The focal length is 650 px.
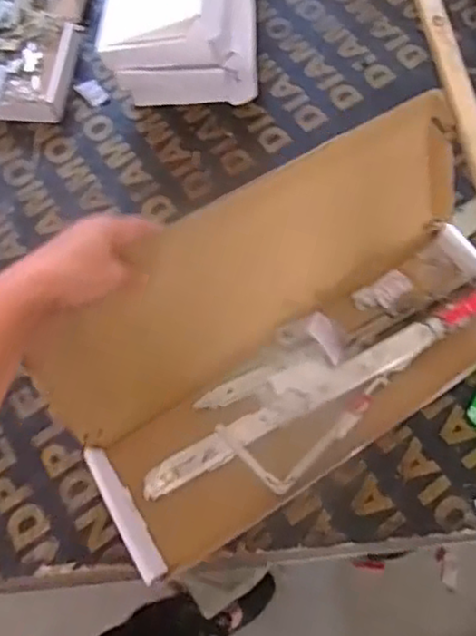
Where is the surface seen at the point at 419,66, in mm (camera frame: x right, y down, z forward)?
(230, -317, 790)

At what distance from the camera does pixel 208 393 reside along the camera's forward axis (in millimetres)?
632

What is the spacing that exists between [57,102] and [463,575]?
1185 millimetres

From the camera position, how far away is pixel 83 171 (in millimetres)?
732

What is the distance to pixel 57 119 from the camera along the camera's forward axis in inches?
30.49

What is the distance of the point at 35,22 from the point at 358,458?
2.177 feet

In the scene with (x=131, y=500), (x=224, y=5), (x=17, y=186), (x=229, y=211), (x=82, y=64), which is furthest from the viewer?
(x=82, y=64)

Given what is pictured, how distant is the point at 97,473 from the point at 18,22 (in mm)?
587

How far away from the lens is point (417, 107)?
55.0 centimetres

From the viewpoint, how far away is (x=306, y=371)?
625mm

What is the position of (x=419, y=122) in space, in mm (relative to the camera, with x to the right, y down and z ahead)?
(162, -175, 563)

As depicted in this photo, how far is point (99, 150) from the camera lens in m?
0.744

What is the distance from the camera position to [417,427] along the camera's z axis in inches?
24.76

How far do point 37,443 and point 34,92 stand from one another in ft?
1.380

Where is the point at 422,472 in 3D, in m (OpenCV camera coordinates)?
(0.168, 0.139, 0.611)

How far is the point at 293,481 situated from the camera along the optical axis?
593 millimetres

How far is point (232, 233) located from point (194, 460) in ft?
0.702

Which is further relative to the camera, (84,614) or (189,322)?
(84,614)

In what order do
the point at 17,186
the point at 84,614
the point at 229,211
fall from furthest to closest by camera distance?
the point at 84,614 → the point at 17,186 → the point at 229,211

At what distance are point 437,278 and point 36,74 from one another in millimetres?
538

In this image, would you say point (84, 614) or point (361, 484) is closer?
point (361, 484)

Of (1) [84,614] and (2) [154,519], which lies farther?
(1) [84,614]

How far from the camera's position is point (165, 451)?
2.029 ft
